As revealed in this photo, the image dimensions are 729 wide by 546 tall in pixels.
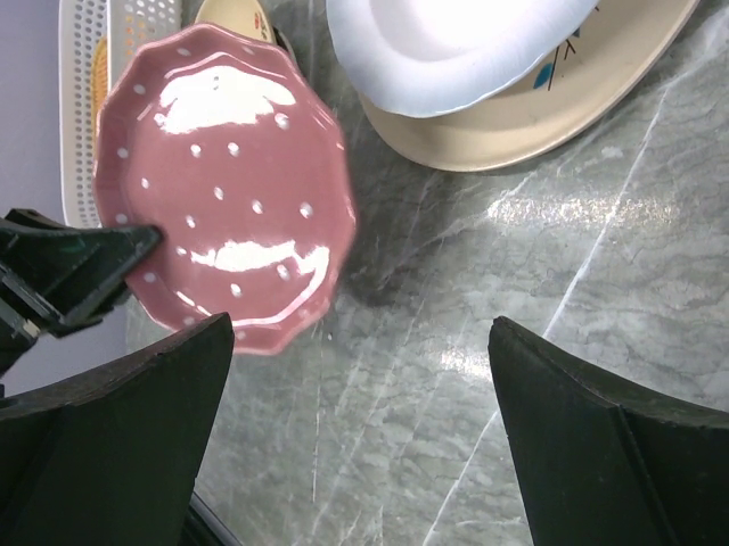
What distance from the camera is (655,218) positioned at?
0.626 feet

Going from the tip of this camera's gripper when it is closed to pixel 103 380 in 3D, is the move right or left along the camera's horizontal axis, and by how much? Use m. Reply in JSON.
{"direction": "left", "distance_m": 0.049}

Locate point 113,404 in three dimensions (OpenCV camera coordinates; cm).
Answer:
(-4.9, 2.5, 8.4)

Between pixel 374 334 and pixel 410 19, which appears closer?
pixel 410 19

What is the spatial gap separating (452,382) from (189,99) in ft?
0.772

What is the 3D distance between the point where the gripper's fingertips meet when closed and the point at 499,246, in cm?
12.5

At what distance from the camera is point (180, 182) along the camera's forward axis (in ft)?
0.952

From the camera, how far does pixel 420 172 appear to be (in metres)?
0.281

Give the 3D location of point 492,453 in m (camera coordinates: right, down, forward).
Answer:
(0.067, 0.103, 0.251)

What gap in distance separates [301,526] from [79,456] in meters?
0.366

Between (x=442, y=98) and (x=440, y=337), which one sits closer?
(x=442, y=98)

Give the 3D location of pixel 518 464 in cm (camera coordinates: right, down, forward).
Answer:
(3.8, 5.1, 11.7)

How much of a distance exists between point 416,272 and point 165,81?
0.196m

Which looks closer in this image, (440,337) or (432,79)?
(432,79)

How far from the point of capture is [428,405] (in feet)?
0.926

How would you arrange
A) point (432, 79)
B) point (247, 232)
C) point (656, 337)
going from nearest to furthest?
point (656, 337) → point (432, 79) → point (247, 232)

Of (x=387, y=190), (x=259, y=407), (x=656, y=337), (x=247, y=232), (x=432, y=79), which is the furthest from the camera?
(x=259, y=407)

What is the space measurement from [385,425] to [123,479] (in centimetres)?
23.9

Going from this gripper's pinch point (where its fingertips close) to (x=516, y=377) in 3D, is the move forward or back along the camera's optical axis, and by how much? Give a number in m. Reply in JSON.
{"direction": "back", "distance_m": 0.031}

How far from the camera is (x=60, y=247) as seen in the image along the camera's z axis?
0.293 meters

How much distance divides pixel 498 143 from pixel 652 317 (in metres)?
0.111

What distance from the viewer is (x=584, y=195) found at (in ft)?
0.693

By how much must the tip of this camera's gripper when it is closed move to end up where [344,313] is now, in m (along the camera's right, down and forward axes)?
(-0.016, 0.014, 0.188)

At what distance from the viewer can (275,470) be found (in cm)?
41.5

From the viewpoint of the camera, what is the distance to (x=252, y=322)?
28.7cm

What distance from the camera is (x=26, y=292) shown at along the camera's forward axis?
28.2 cm

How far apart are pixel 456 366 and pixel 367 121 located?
17.7 cm
